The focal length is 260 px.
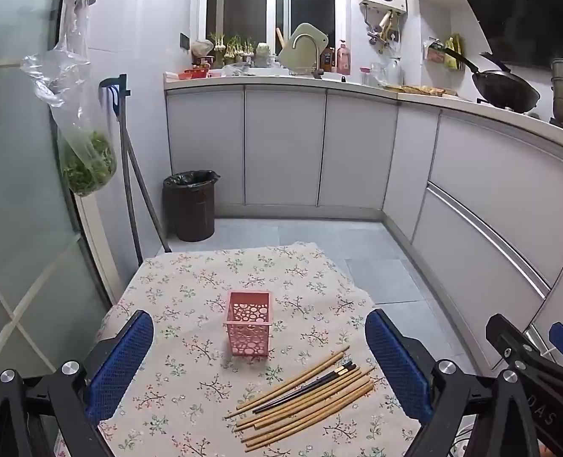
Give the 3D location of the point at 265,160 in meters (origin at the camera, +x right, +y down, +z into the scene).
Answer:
(-0.079, -0.355, 1.338)

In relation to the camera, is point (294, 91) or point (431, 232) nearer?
point (431, 232)

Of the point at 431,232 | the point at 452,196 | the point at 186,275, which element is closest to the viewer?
the point at 186,275

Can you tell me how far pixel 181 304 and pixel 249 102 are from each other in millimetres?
1027

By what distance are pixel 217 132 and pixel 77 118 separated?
1041 millimetres

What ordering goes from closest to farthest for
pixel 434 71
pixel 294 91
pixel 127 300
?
pixel 127 300 < pixel 294 91 < pixel 434 71

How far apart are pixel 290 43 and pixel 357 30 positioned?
0.606 metres

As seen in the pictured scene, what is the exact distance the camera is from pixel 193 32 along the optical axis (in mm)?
1440

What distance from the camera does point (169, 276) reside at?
0.607 m

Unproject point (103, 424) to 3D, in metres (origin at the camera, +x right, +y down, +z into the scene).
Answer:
(-0.280, 0.317, 0.255)

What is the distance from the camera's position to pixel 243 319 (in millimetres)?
453

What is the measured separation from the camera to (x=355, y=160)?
1.357m

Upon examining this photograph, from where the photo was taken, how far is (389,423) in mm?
312

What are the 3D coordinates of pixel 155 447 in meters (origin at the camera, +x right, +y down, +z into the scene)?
(-0.181, 0.326, 0.251)

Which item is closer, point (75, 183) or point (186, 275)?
point (75, 183)

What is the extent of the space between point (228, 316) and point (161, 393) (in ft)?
0.604

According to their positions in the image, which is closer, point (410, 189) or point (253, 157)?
point (410, 189)

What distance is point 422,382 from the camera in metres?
0.063

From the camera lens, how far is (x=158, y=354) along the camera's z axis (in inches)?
16.18

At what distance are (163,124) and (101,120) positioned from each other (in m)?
0.923

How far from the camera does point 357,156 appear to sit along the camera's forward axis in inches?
53.02

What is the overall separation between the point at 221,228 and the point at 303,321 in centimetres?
96.5

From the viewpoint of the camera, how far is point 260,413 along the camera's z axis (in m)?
0.334
